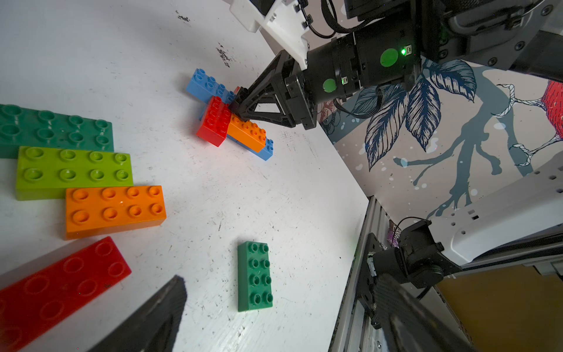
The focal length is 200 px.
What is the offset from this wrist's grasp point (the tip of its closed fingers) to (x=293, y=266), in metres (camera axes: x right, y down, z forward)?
(0.019, 0.078, 0.191)

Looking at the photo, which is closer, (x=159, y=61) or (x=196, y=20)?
(x=159, y=61)

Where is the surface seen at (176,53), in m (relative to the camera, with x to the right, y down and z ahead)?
(-0.171, -0.184, 0.327)

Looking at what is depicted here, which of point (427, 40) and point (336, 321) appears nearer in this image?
point (427, 40)

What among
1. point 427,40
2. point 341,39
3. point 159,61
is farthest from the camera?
point 159,61

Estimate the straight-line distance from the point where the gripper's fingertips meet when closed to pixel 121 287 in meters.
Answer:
0.14

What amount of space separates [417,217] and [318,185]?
0.43 metres

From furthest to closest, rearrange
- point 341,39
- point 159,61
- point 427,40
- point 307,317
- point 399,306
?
1. point 159,61
2. point 307,317
3. point 341,39
4. point 427,40
5. point 399,306

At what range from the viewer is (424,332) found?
6.5cm

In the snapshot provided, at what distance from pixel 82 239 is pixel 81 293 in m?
0.04

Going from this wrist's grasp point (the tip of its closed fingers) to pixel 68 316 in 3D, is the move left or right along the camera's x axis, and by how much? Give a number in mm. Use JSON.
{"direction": "left", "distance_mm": 126}

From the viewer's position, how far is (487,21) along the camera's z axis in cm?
14.9

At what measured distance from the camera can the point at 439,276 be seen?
0.34m

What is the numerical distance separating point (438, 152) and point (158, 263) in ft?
2.27

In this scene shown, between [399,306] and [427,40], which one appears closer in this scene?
[399,306]

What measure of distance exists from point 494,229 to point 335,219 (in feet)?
0.79

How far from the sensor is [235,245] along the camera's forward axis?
23.8cm

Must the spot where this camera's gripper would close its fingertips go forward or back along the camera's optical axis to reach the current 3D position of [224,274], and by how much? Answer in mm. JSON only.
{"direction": "forward", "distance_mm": 119}

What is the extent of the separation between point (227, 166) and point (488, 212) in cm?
39.3

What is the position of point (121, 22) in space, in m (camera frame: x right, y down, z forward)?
(-0.221, -0.195, 0.275)

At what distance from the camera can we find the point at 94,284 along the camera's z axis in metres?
0.13

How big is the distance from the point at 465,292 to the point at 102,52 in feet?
3.37

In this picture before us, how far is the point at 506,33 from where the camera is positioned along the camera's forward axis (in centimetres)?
15.1

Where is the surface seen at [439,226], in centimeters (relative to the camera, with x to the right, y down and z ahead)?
(27.6, 8.9, 34.3)

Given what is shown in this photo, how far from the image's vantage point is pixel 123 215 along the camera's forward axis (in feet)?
0.52

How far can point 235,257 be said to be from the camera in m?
0.23

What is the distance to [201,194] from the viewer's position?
9.39 inches
